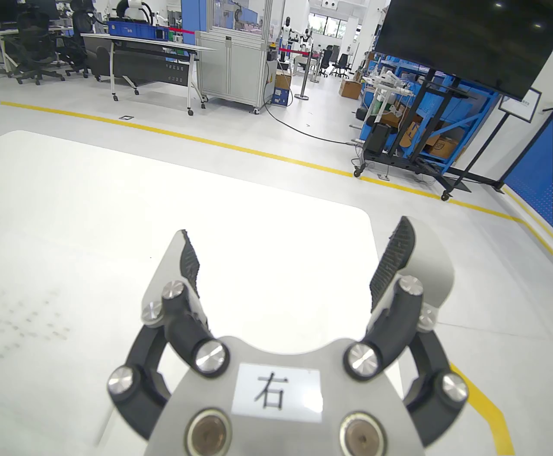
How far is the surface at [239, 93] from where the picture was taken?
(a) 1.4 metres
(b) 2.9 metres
(b) 2.9 metres
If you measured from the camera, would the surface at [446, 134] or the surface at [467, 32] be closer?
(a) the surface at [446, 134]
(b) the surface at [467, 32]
(b) the surface at [467, 32]
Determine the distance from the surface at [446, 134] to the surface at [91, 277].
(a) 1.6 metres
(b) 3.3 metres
(b) 3.3 metres
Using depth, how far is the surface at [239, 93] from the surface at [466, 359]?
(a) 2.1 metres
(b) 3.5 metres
(b) 3.5 metres
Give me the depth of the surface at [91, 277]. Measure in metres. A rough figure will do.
0.3 metres
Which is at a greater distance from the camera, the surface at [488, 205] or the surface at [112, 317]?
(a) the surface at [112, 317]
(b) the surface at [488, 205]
(b) the surface at [488, 205]
